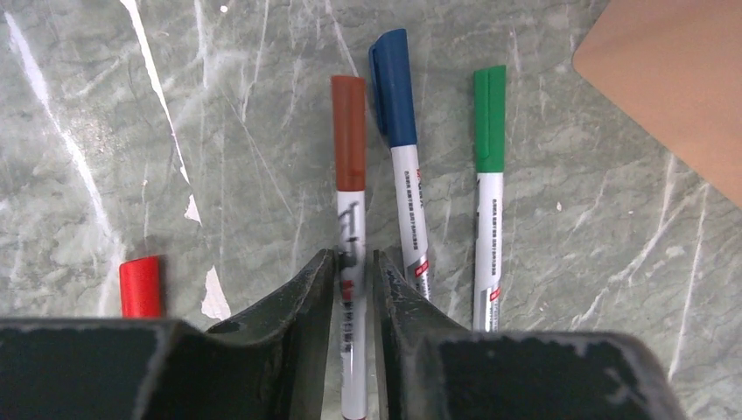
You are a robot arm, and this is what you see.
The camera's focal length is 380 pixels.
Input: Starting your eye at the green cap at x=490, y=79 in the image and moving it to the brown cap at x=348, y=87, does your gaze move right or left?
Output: left
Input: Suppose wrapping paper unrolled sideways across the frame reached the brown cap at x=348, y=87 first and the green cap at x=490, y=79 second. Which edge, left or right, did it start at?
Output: left
